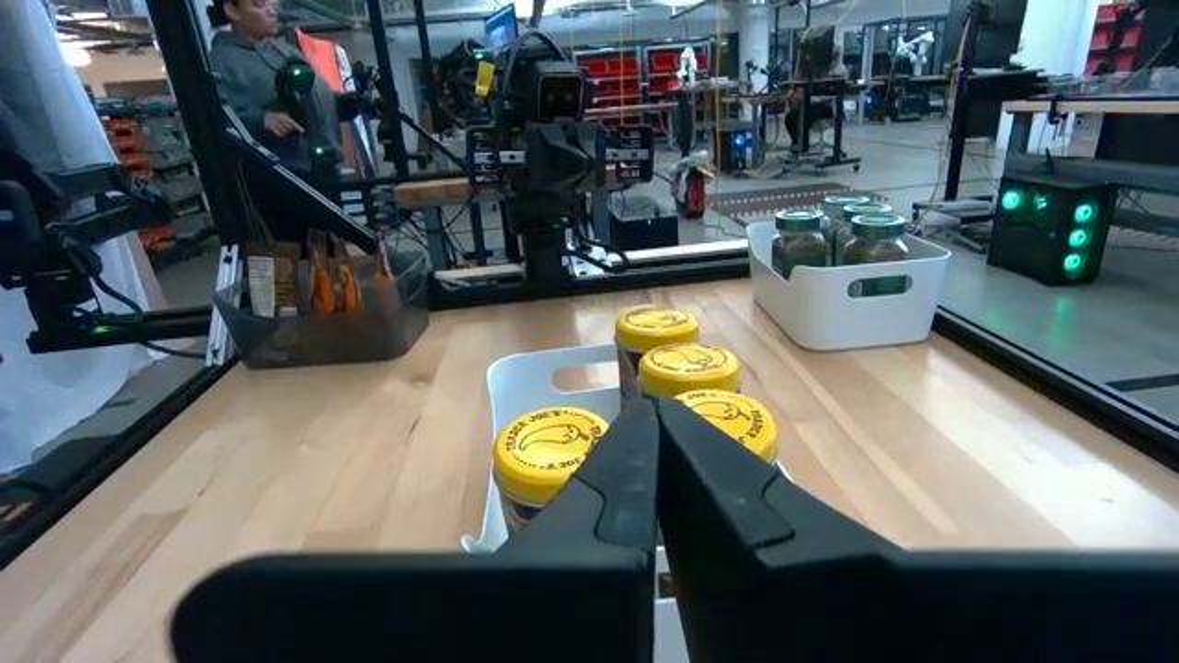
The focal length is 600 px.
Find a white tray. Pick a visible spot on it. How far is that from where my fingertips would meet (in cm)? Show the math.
Where the fingertips would meet: at (648, 433), depth ≈ 10.9 cm
White tray: at (833, 321), depth ≈ 53.7 cm
Ahead = object depth - fingertip depth = 53.7 - 10.9 = 42.8 cm
Right of the fingertips ≈ 20.7 cm
Down from the fingertips ≈ -2.7 cm
Distance = √(ahead² + right² + down²) = √(42.8² + 20.7² + (-2.7)²) = 47.6 cm
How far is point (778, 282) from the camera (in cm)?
59.9
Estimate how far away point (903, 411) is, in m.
0.444
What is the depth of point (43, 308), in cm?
71.5
